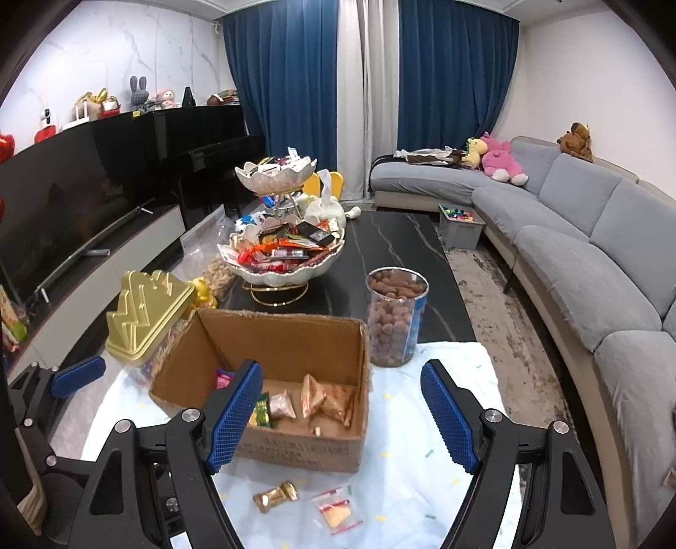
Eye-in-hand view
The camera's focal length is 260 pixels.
Between the spot at (x=371, y=123) and the spot at (x=190, y=117), which is further from where the shot was taken? Answer in a sentence.
It's the spot at (x=371, y=123).
Between the spot at (x=240, y=99) and the spot at (x=139, y=209), which is further from where the shot was taken? Answer in a sentence.
It's the spot at (x=240, y=99).
Between the spot at (x=500, y=176) and the spot at (x=414, y=141), which is further from where the shot was taken? Answer in a sentence.
It's the spot at (x=414, y=141).
